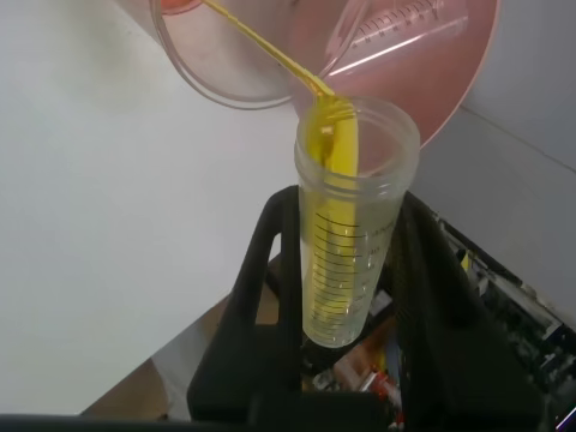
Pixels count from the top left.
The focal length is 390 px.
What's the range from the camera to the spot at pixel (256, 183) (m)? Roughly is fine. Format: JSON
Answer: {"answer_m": 0.32}
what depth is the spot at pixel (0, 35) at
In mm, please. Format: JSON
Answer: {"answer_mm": 175}
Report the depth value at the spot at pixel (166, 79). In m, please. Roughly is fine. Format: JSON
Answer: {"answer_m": 0.23}
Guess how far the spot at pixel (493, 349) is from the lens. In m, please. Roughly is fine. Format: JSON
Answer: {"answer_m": 0.07}
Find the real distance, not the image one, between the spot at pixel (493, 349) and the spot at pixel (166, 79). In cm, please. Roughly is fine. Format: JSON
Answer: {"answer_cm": 21}
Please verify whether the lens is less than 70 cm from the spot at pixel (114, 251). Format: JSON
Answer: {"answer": true}
